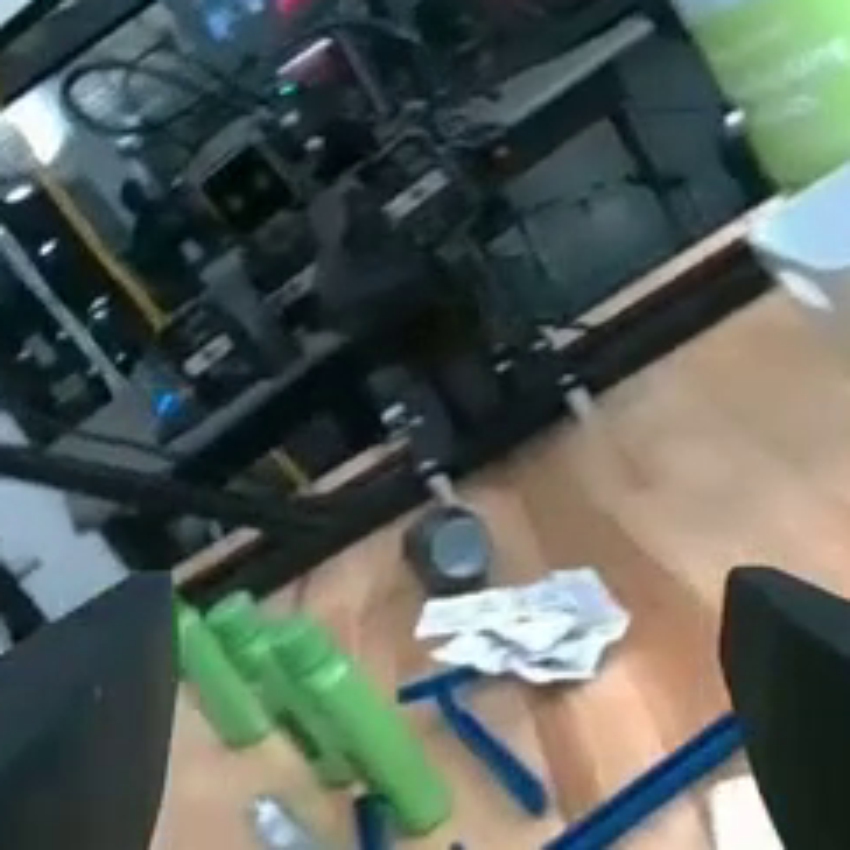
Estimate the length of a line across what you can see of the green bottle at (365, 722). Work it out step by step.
Actual size ≈ 10.0 cm
Opposite edges: (291, 623), (440, 822)
Size in pixels = √((440 - 291)² + (822 - 623)²) = 249 px
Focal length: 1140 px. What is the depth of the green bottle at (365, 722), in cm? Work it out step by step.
Distance = focal length × actual size / size in pixels = 1140 × 10.0 / 249 = 45.8 cm
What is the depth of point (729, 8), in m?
0.598
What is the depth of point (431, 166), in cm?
58.2
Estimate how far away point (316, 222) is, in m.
0.587
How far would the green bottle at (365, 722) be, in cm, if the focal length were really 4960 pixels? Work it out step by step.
Distance = focal length × actual size / size in pixels = 4960 × 10.0 / 249 = 199.2 cm
